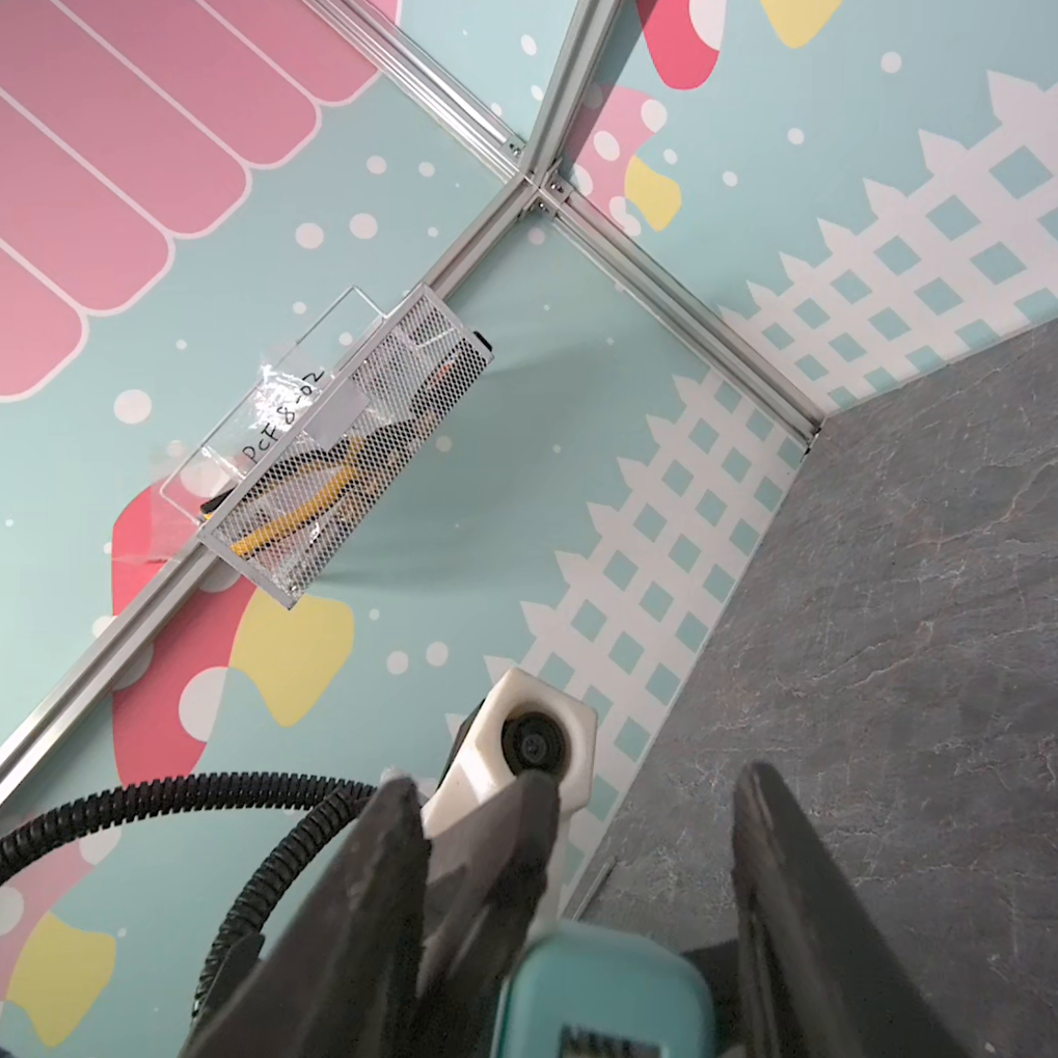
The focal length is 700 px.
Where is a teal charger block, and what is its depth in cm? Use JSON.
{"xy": [596, 981], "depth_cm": 8.2}
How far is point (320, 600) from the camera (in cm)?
64.6
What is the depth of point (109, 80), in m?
0.700
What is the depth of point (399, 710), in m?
0.646
